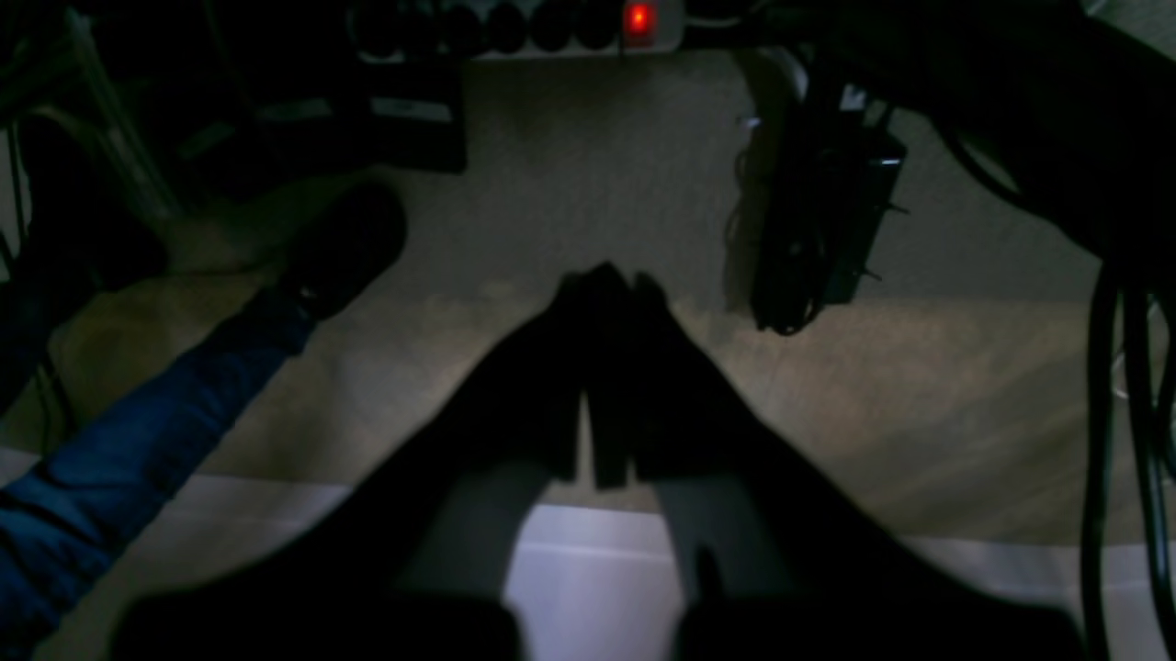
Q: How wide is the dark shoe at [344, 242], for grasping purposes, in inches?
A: 4.2 inches
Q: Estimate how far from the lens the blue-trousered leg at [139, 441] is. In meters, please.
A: 0.464 meters
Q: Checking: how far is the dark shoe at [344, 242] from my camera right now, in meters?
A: 0.636 meters
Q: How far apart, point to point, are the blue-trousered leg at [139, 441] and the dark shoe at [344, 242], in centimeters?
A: 29.8 centimeters
